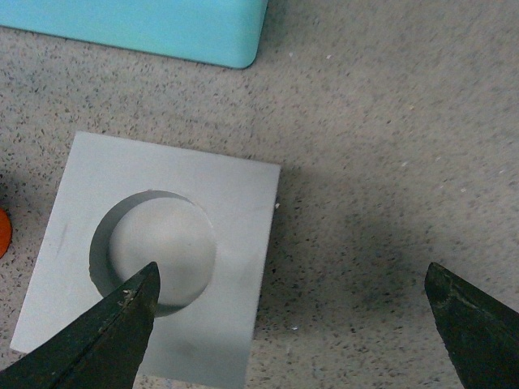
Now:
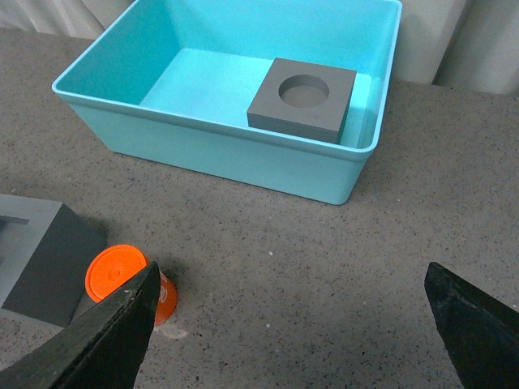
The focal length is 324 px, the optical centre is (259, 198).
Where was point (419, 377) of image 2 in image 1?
[342, 291]
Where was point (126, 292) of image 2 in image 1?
on the gripper
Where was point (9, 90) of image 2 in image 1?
out of view
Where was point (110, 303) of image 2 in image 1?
on the gripper
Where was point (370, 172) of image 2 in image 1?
[289, 15]
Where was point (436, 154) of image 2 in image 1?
out of view
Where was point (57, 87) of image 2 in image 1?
out of view
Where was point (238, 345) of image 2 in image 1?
hidden
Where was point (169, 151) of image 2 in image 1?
out of view
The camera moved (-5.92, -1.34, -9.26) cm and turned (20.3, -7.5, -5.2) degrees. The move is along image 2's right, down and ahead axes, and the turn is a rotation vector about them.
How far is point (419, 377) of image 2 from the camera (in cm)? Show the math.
Same point in image 1: (342, 291)
Lens distortion: small
With the camera's turn undone = (342, 291) rotated by (-20.3, 7.5, 5.2) degrees = (395, 457)
Shift in y = 457 - 377 = 80 px
Pixels from centre = 457 - 198 = 259 px
Depth = (focal length * move down - pixels from centre * move ahead) / shift = (324 * (-1.34) - 259 * (-9.26)) / 80 = (-434.16 - (-2398.34)) / 80 = 1964.18 / 80 = 24.6 cm
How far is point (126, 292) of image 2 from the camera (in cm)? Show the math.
Same point in image 1: it moves with the camera, so can't triangulate
Estimated depth ~ 8.1 cm
